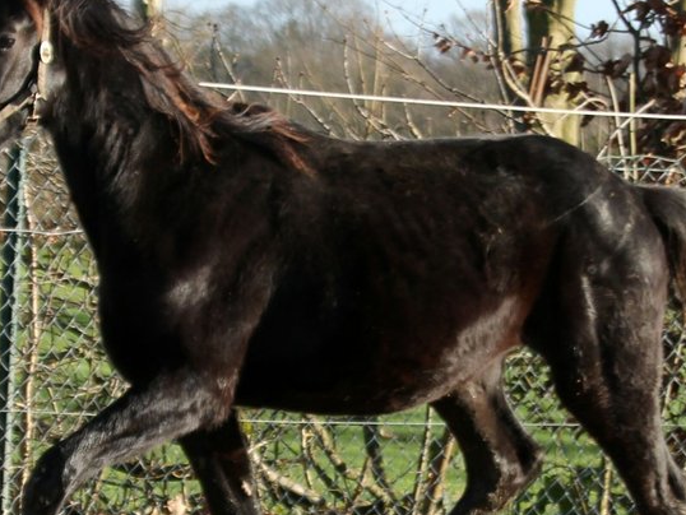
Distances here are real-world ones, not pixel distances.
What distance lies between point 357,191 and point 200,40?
500 inches

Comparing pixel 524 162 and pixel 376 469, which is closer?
pixel 524 162

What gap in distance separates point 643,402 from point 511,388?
5.28 m

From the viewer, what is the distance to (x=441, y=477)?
15985 mm

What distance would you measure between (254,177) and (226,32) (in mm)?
16094

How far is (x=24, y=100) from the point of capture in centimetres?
990

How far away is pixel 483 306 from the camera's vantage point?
10.7 meters

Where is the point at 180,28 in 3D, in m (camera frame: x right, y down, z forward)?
(-0.91, -1.29, 18.03)

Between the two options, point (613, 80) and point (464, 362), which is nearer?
point (464, 362)

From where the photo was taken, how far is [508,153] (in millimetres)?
11199

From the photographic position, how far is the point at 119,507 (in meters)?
15.1

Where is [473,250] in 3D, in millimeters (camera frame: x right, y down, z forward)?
(438, -23, 10725)

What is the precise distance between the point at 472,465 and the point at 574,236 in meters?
1.19

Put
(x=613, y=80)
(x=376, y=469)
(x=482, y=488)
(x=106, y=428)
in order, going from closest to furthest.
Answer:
(x=106, y=428), (x=482, y=488), (x=376, y=469), (x=613, y=80)

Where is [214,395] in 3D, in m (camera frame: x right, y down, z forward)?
(-0.40, 0.43, 9.90)

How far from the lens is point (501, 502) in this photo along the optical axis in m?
11.6

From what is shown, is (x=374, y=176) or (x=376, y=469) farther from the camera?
(x=376, y=469)

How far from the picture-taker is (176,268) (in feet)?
32.7

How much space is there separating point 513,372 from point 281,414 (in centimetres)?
120

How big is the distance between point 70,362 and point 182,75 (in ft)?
14.1

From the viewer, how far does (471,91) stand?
1013 inches

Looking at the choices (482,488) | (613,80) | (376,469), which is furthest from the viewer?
(613,80)

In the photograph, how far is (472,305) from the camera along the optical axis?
10652mm
